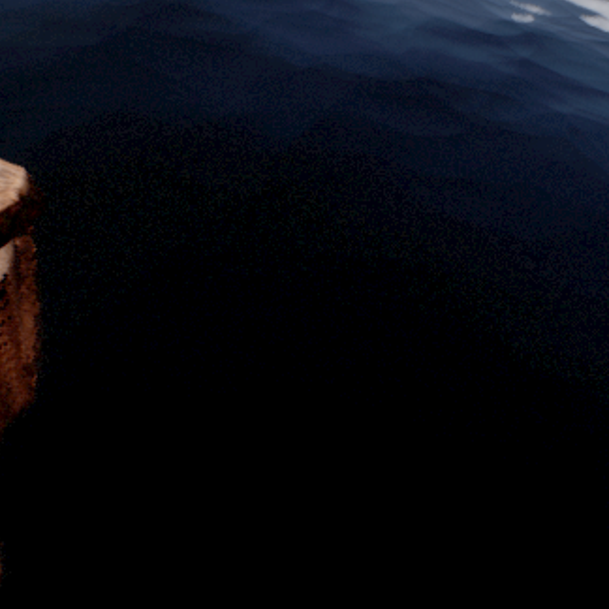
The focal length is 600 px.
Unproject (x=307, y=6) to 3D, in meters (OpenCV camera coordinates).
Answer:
(0.06, -11.50, 21.95)

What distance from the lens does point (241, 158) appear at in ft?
47.8

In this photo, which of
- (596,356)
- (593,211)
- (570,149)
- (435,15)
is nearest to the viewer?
(596,356)

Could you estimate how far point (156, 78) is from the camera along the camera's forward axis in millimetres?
16623

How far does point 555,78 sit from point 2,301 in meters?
19.7

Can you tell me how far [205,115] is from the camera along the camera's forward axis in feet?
51.4

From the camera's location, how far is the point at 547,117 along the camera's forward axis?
61.3ft

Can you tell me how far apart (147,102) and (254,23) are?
6694 millimetres

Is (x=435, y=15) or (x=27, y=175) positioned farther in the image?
(x=435, y=15)

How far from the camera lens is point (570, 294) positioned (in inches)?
506

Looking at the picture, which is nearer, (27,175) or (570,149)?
(27,175)

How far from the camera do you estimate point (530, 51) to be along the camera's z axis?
74.0 ft

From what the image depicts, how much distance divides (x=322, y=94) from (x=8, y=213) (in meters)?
10.7

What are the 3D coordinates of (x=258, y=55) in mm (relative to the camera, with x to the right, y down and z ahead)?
(-1470, -7922, 18486)

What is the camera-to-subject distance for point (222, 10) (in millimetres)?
20402

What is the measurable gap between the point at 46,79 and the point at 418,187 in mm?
9877

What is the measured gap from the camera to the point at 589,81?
2143 cm

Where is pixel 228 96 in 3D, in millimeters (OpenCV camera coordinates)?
(-2101, -5807, 16484)

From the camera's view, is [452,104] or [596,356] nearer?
[596,356]

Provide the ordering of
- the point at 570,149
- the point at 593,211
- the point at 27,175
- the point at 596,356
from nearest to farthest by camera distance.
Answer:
the point at 27,175, the point at 596,356, the point at 593,211, the point at 570,149

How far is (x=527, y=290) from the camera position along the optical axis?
1274 centimetres

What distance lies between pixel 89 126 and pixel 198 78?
3829 millimetres

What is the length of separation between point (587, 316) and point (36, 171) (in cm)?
1205
